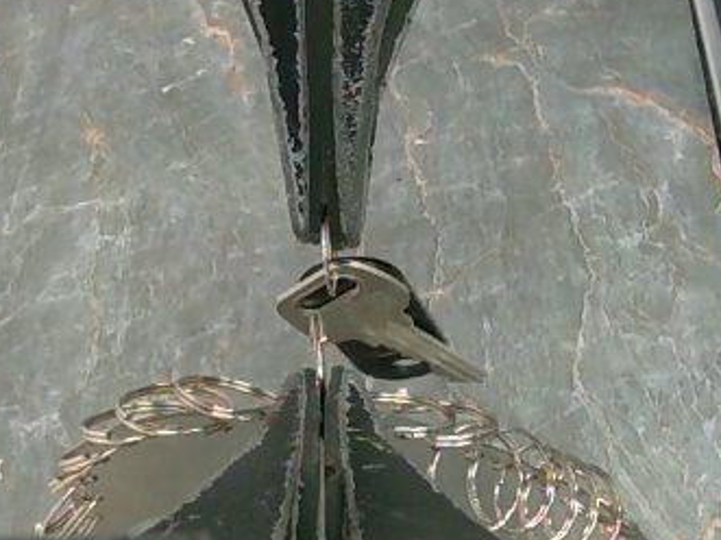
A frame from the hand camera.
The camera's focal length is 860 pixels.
Which object has the greater depth, point column 33, row 120 or the small key?
Point column 33, row 120.
how far away is point column 3, row 55 from the camera in this shot
Roughly 634 mm.
